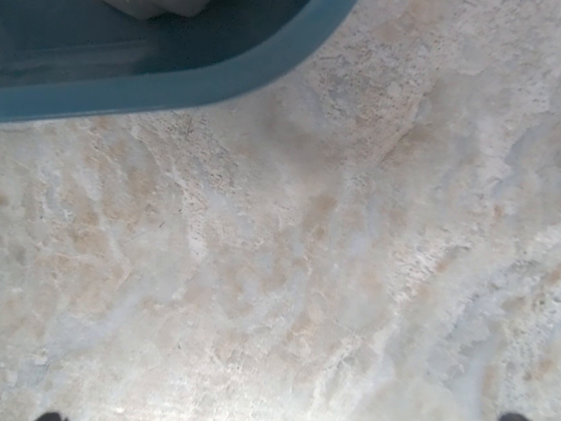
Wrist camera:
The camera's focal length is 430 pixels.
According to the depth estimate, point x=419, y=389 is 6.9 in from the camera.
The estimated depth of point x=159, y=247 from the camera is 7.1 in.
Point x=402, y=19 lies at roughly 6.2 in from the camera.
